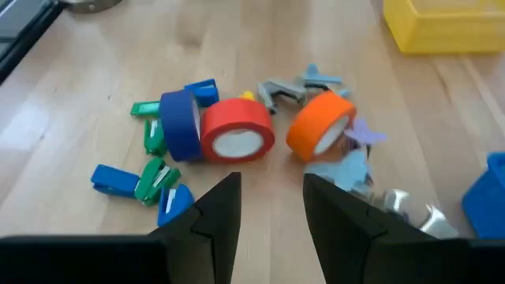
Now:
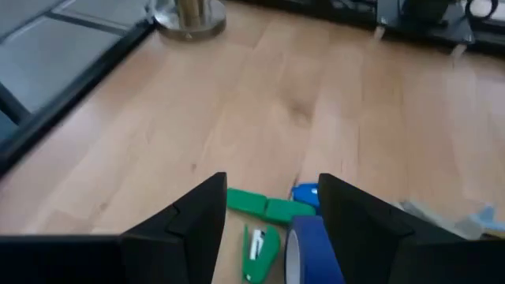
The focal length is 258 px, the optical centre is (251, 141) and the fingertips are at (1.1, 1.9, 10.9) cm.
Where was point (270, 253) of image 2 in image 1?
[163, 130]
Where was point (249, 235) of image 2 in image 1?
[150, 124]
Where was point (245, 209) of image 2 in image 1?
[146, 112]
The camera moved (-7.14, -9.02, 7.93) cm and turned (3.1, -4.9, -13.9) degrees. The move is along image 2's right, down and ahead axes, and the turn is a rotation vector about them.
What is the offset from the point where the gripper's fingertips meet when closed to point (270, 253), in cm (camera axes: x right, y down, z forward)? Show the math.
Same point in image 1: (163, 130)
Lens distortion: small
Without the rotation = (163, 130) rotated by (-3.1, 4.9, 13.9) degrees = (190, 126)
Shift in y = 126 - 253 = -127 px
Pixels from centre = 126 - 141 = -15 px
Depth = (focal length * move down - pixels from centre * move ahead) / shift = (258 * (-9.02) - (-15) * 7.93) / (-127) = (-2327.16 - (-118.95)) / (-127) = -2208.21 / (-127) = 17.4 cm
Right of the camera = (x - centre x) * depth / focal length = (270 - 251) * 17.4 / 258 = 1.3 cm
Down from the camera = (y - centre y) * depth / focal length = (253 - 141) * 17.4 / 258 = 7.6 cm
From the fingertips = (right, down, depth) - fingertips = (1.3, 7.6, 17.4) - (1.1, 1.9, 10.9) = (0.2, 5.7, 6.5) cm
Between the fingers? no
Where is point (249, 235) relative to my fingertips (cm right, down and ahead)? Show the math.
Same point in image 1: (150, 124)
Lens distortion: small
Without the rotation = (150, 124) rotated by (-3.1, 4.9, 13.9) degrees = (180, 118)
Shift in y = 118 - 235 = -117 px
Pixels from centre = 118 - 141 = -23 px
Depth = (focal length * move down - pixels from centre * move ahead) / shift = (258 * (-9.02) - (-23) * 7.93) / (-117) = (-2327.16 - (-182.39)) / (-117) = -2144.77 / (-117) = 18.3 cm
Right of the camera = (x - centre x) * depth / focal length = (249 - 251) * 18.3 / 258 = -0.1 cm
Down from the camera = (y - centre y) * depth / focal length = (235 - 141) * 18.3 / 258 = 6.7 cm
From the fingertips = (right, down, depth) - fingertips = (-0.1, 6.7, 18.3) - (1.1, 1.9, 10.9) = (-1.2, 4.8, 7.4) cm
Between the fingers? no
